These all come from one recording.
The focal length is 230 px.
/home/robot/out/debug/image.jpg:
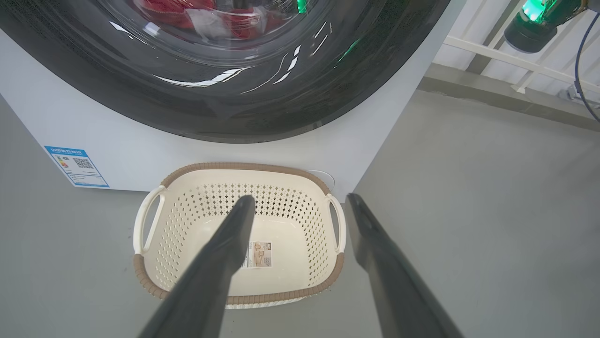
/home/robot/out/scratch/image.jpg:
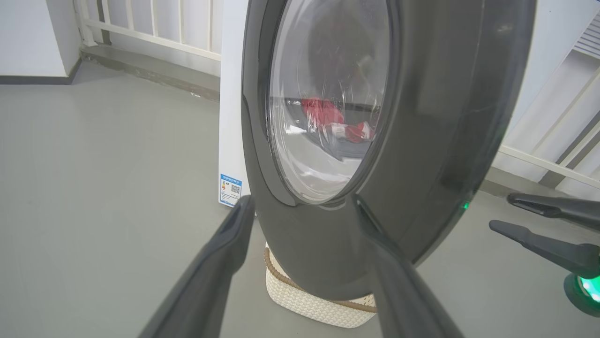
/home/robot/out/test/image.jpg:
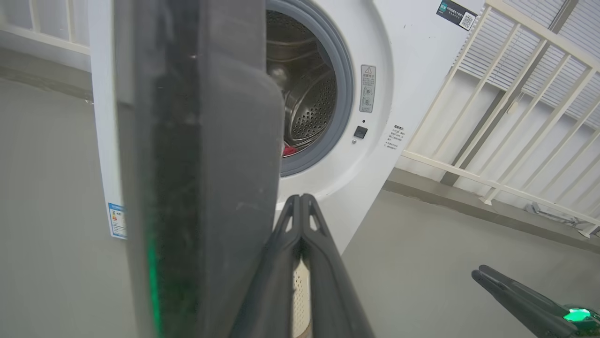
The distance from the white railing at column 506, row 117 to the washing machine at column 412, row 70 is 125.6 cm.
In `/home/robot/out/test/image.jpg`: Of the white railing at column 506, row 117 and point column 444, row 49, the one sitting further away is the white railing at column 506, row 117.
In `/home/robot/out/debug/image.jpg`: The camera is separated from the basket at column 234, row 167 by 41.1 cm.
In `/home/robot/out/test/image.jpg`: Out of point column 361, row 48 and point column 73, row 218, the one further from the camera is point column 73, row 218.
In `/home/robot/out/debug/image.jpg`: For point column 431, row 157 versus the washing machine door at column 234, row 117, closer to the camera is the washing machine door at column 234, row 117.
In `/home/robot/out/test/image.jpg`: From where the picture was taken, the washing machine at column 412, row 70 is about 37.3 cm away.
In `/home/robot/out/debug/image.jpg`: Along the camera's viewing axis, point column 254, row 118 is 29.3 cm out.
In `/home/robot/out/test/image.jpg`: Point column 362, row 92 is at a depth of 40.7 cm.
